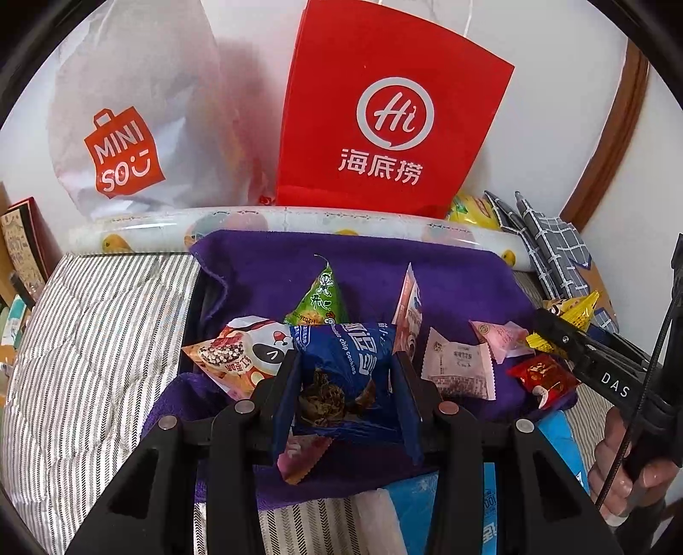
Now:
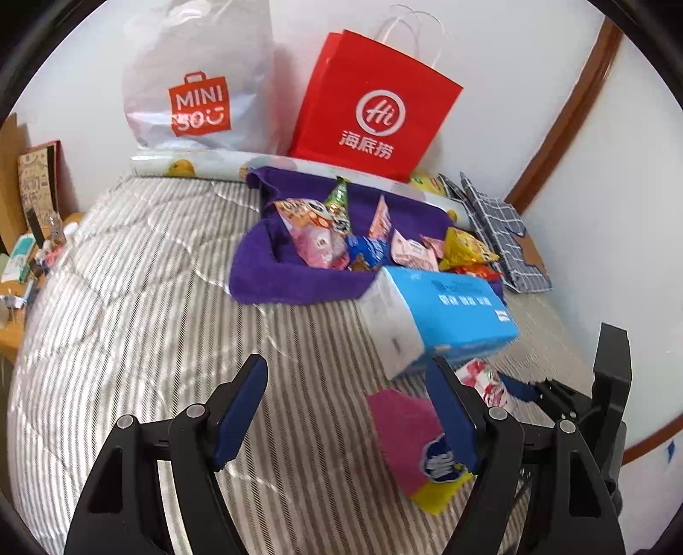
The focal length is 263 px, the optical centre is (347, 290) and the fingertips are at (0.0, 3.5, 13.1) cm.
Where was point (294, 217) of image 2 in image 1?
[229, 376]
